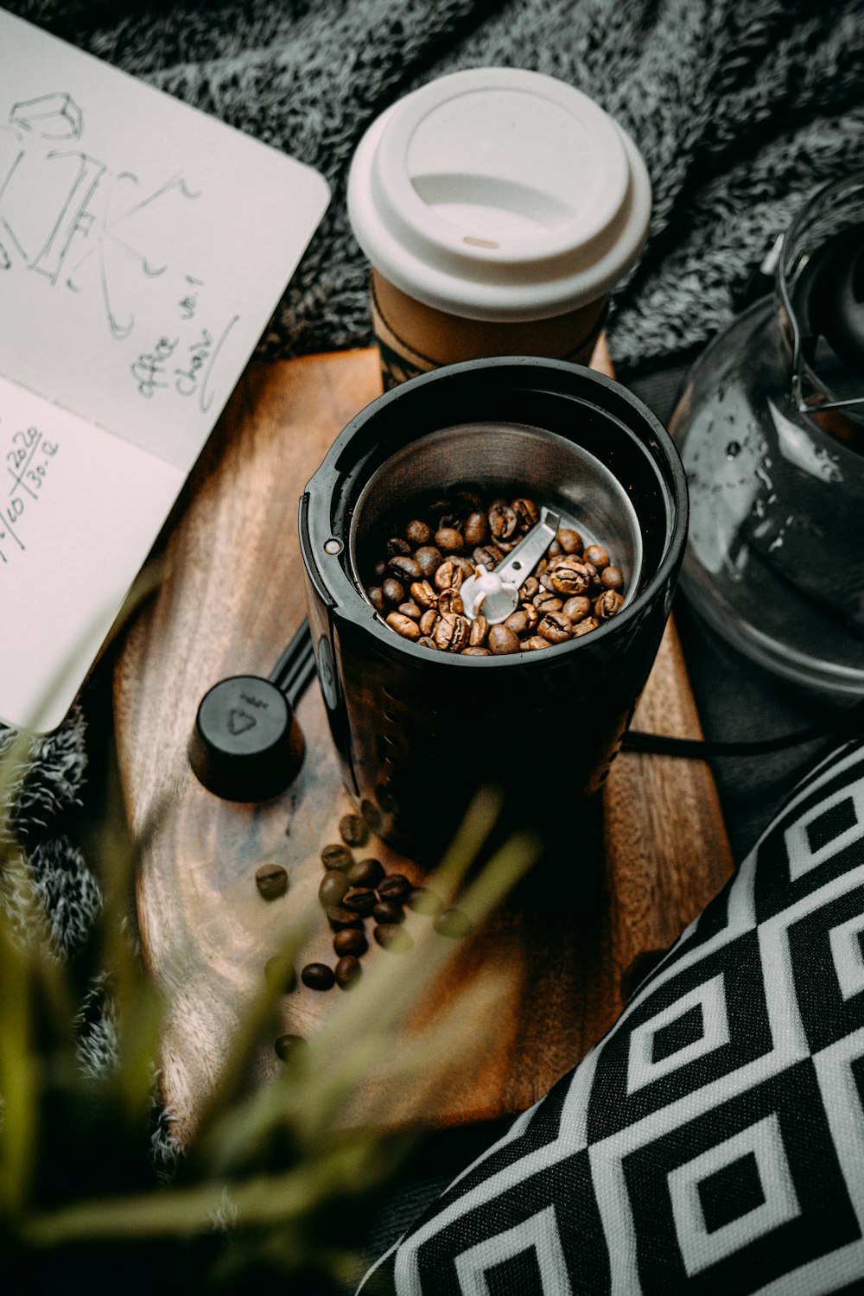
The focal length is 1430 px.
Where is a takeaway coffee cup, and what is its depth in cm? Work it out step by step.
Position in the image: (493, 218)
Edge pixels: (385, 386), (581, 93)
Apparent span = √((581 - 385)² + (386 - 93)²) = 353 px
Physical span ≈ 10.3 cm
Distance from the camera = focal length × physical span / apparent span = 1430 × 10.3 / 353 = 41.7 cm
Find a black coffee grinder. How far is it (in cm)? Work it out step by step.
Position in the image: (517, 695)
Edge pixels: (428, 858), (540, 360)
Apparent span = √((540 - 428)² + (858 - 360)²) = 510 px
Physical span ≈ 13.1 cm
Distance from the camera = focal length × physical span / apparent span = 1430 × 13.1 / 510 = 36.7 cm
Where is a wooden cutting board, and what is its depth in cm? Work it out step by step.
Position in the image: (231, 840)
Edge pixels: (173, 529), (568, 1067)
Apparent span = √((568 - 173)² + (1067 - 529)²) = 667 px
Physical span ≈ 20.7 cm
Distance from the camera = focal length × physical span / apparent span = 1430 × 20.7 / 667 = 44.4 cm
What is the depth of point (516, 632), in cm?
38.0
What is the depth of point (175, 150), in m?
0.496
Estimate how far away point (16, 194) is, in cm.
49.1
